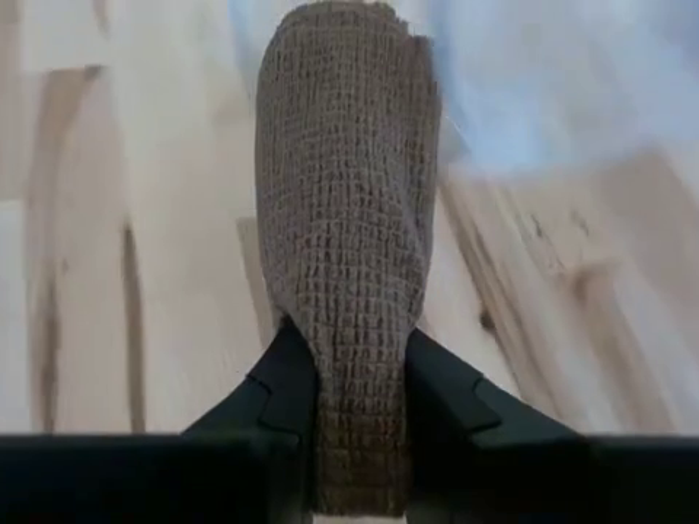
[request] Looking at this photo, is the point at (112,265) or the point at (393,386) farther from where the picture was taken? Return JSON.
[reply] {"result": "point at (112,265)"}
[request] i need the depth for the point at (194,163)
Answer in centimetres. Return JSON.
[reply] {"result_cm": 21.6}
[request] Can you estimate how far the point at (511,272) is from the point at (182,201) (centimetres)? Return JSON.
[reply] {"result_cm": 15.1}
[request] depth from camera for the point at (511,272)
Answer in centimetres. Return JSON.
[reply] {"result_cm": 21.9}
